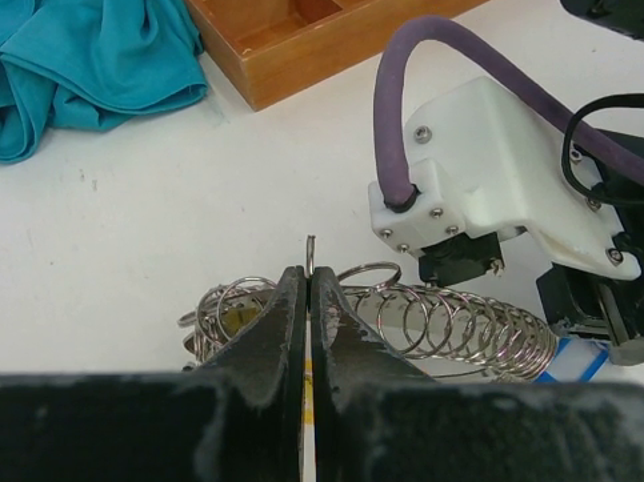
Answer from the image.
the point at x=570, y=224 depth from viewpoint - 6.0 inches.
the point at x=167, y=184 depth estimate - 14.0 inches.
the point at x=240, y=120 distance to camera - 15.1 inches.
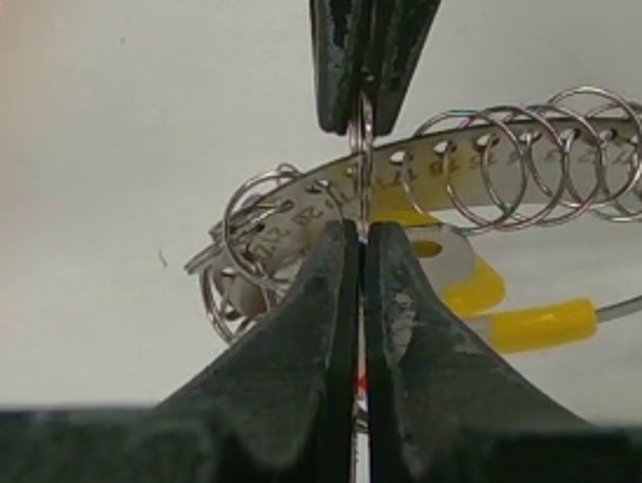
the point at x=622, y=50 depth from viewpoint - 11.7 inches.
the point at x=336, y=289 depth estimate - 4.4 inches.
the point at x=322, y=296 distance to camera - 4.3 inches.
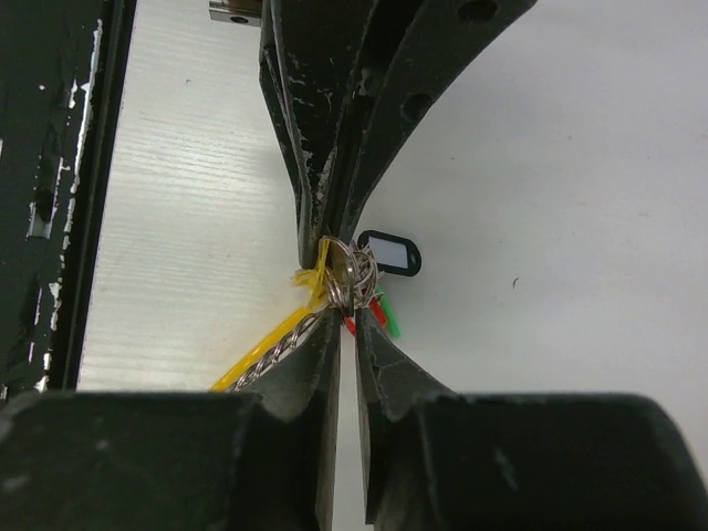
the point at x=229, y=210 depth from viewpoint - 9.4 inches.
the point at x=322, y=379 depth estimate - 3.5 inches.
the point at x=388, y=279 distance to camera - 9.9 inches.
